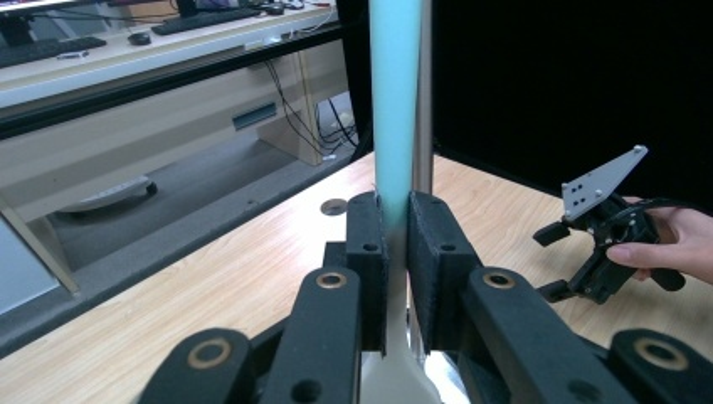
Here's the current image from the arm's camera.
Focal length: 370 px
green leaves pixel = not in the image
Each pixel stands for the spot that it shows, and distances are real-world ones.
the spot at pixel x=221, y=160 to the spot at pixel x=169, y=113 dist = 73 centimetres
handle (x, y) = x=394, y=101
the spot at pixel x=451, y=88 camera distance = 124 centimetres
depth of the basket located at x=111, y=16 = not visible
